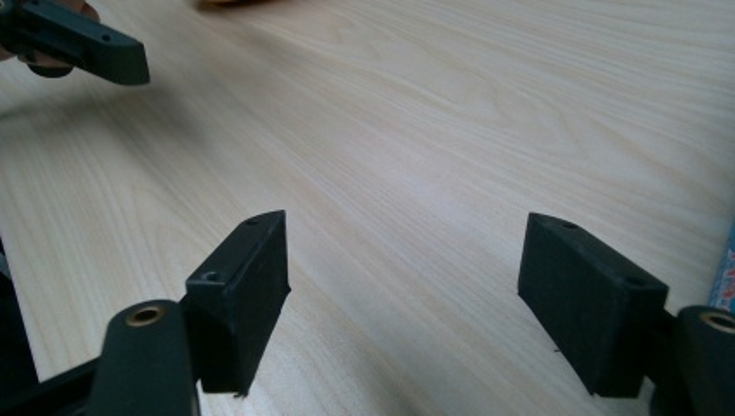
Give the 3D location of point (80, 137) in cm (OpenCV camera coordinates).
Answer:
(-19.3, -4.7, 25.2)

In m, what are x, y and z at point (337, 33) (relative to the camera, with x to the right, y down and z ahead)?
(-0.022, -0.129, 0.279)

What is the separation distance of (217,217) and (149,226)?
0.04 meters

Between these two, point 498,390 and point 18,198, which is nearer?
point 498,390

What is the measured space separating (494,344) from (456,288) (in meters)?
0.02

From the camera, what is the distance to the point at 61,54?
0.16 m

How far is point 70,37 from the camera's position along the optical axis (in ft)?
0.52

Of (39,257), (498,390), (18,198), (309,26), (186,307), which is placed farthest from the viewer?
(309,26)

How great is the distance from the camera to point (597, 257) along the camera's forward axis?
0.241ft

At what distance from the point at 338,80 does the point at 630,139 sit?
163 millimetres

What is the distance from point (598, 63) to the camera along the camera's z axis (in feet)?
0.69

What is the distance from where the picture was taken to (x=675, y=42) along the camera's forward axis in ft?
0.69

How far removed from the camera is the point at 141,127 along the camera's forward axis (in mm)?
247

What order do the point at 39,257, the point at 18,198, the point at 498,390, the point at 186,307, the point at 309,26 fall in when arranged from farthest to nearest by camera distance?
1. the point at 309,26
2. the point at 18,198
3. the point at 39,257
4. the point at 498,390
5. the point at 186,307

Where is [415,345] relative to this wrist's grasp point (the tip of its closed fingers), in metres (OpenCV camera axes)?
(0.008, 0.042, 0.021)

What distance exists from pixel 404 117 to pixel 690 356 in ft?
0.56

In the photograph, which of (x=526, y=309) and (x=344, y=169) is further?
(x=344, y=169)

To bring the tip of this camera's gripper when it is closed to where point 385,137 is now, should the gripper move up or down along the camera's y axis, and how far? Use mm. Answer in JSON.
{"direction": "up", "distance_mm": 44}

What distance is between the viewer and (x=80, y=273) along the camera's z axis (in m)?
0.18

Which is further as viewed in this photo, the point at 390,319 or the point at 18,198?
the point at 18,198

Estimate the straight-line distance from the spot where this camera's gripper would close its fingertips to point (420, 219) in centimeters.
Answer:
5.5

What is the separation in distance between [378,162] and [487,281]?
0.265 ft

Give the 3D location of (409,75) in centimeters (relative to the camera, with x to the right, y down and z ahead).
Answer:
(2.6, -8.2, 23.2)

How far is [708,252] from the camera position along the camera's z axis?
13.6 centimetres

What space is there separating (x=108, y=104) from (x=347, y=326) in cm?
25.3

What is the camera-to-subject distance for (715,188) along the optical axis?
15.1cm

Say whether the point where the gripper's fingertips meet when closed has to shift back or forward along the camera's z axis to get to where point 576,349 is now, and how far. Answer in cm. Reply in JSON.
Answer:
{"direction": "back", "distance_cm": 3.5}
